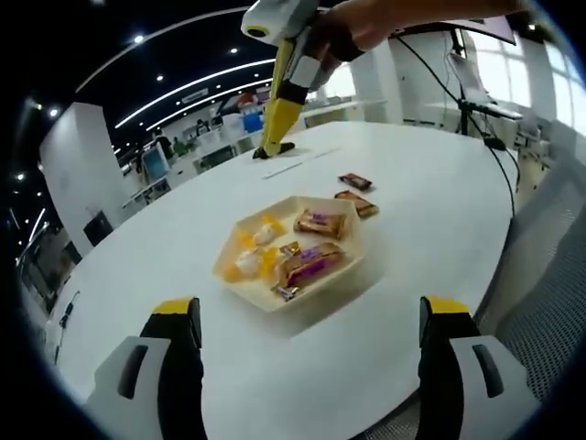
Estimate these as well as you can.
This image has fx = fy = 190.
Prompt: Work out how far point (141, 247) is from the camera's viewpoint.
A) 898 millimetres B) 619 millimetres C) 427 millimetres D) 1301 millimetres
Response: C)

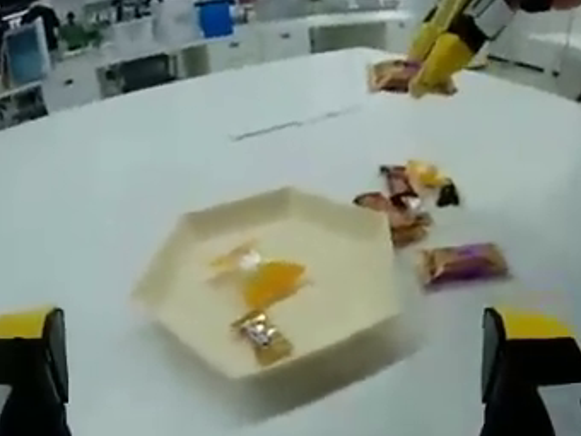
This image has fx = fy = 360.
Prompt: Work out how far point (346, 245) is from the camera's viewpoint.
A) 668 millimetres B) 1319 millimetres C) 2604 millimetres D) 338 millimetres
Response: D)

